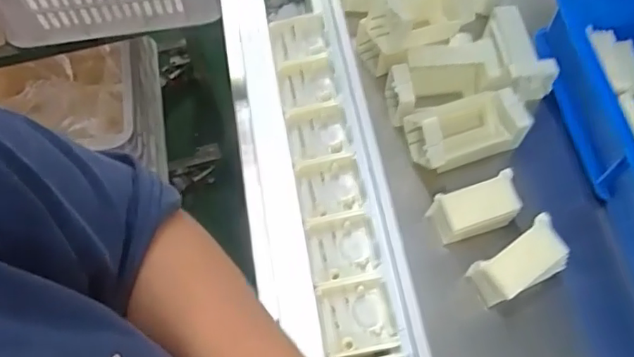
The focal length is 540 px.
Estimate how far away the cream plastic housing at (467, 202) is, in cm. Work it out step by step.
Endpoints: (426, 217), (514, 184)
Real size ≈ 9.3 cm
Apparent size = sqrt((514 - 426)^2 + (217 - 184)^2) = 94 px
Distance from the camera = focal length * real size / apparent size = 540 * 9.3 / 94 = 53.4 cm
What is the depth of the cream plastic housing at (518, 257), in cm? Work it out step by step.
Endpoints: (479, 295), (560, 236)
Real size ≈ 9.3 cm
Apparent size = sqrt((560 - 479)^2 + (295 - 236)^2) = 100 px
Distance from the camera = focal length * real size / apparent size = 540 * 9.3 / 100 = 50.2 cm
